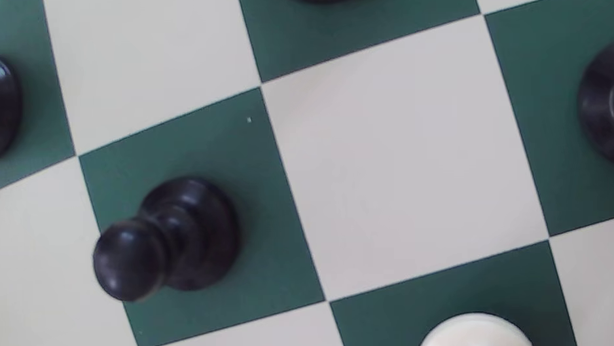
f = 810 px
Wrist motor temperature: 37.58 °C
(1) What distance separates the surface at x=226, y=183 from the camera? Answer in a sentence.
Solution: I'd say 5.3 inches.
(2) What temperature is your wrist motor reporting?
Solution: 37.58 °C
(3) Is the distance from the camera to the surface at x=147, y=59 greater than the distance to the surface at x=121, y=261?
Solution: Yes
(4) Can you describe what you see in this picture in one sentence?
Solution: I see a tilted, close-up view from above of a green and white checkered board with a black pawn-like piece in full view and parts of other dark and white pieces at the edges.
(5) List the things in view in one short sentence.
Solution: A black pawn-like game piece, parts of three other dark pieces, part of a white piece, and a checkered board.
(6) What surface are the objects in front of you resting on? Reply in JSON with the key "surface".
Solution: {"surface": "green and white checkered board"}
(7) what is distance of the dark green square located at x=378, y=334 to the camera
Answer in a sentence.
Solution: I'd say 5.1 inches.
